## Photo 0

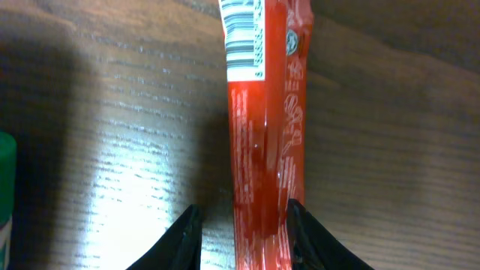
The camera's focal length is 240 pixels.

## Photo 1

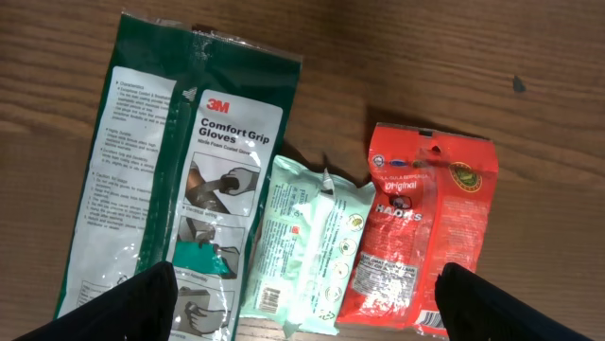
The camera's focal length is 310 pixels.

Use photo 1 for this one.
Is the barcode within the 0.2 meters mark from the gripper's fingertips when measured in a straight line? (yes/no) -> yes
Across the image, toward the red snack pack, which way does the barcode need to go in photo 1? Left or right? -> right
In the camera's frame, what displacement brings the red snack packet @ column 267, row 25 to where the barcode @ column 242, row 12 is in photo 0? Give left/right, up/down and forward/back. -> 0.008 meters left, then 0.004 meters up, then 0.001 meters back
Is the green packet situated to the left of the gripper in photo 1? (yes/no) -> no
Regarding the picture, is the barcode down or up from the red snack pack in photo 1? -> down
